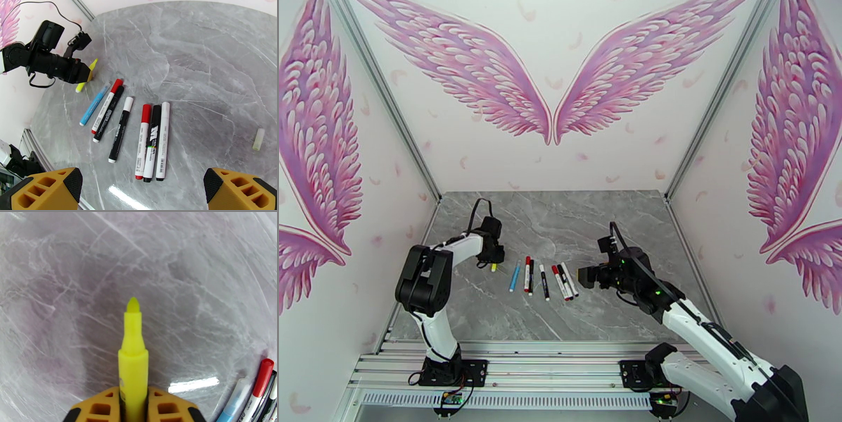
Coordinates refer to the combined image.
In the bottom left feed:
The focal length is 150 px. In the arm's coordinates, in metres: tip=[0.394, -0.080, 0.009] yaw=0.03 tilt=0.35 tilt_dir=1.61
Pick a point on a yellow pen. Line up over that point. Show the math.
Yellow pen: at (133, 363)
Where the gripper would land: (138, 391)
Error right in the image ≈ -0.004 m
Error up in the image ≈ 0.032 m
Image right, in the arm's axes = (cos(yaw), sin(yaw)) = (cos(0.03), sin(0.03)) = (1.000, 0.030)
Image up, in the arm's axes = (-sin(yaw), cos(yaw)) = (-0.030, 1.000)
Move = error right × image right + error up × image up = -0.004 × (1.000, 0.030) + 0.032 × (-0.030, 1.000) = (-0.005, 0.032) m
New position = tip + move = (0.394, -0.080) + (-0.005, 0.032) = (0.389, -0.048) m
Distance to move = √((-0.005)² + 0.032²) = 0.032 m
Lined up already (within 0.02 m)? 0.032 ≥ 0.02, so no
